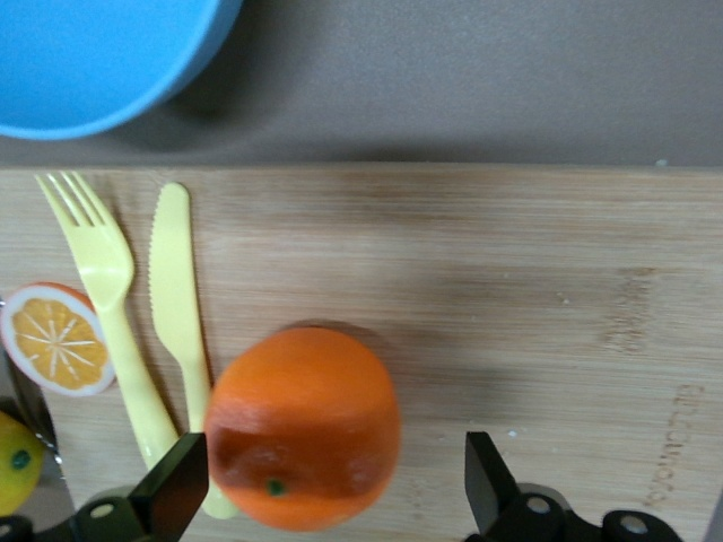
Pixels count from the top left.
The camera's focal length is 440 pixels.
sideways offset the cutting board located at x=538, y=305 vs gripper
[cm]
right 7.9
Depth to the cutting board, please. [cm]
17.3
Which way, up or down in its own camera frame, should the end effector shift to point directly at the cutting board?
up
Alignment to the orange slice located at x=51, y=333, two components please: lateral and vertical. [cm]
left 13.6, up 3.2
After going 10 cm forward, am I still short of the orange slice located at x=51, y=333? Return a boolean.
false
